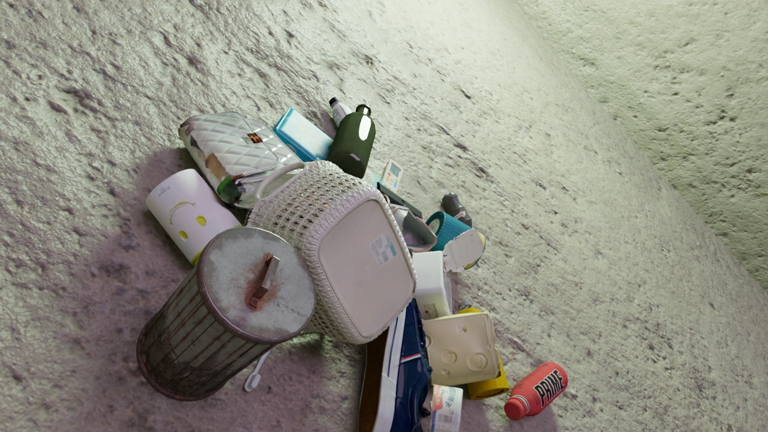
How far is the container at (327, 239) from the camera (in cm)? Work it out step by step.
Edge pixels: (284, 165), (382, 333)
Physical size parallel to the image plane ≈ 26.4 cm
Size in pixels = √((382 - 284)² + (333 - 165)²) = 194 px
Focal length ≈ 550 px
Distance from the camera = focal length × physical size / size in pixels = 550 × 26.4 / 194 = 74.8 cm
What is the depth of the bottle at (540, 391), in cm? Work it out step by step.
Edge pixels: (507, 416), (562, 368)
Physical size parallel to the image plane ≈ 13.5 cm
Size in pixels = √((562 - 507)² + (416 - 368)²) = 73 px
Distance from the camera = focal length × physical size / size in pixels = 550 × 13.5 / 73 = 101.7 cm
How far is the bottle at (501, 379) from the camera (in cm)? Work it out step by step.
Edge pixels: (462, 308), (490, 397)
Physical size parallel to the image plane ≈ 16.4 cm
Size in pixels = √((490 - 462)² + (397 - 308)²) = 93 px
Distance from the camera = focal length × physical size / size in pixels = 550 × 16.4 / 93 = 97.0 cm
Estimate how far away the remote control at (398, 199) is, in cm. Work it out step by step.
Edge pixels: (376, 186), (422, 218)
Physical size parallel to the image plane ≈ 11.0 cm
Size in pixels = √((422 - 376)² + (218 - 186)²) = 56 px
Distance from the camera = focal length × physical size / size in pixels = 550 × 11.0 / 56 = 108.0 cm
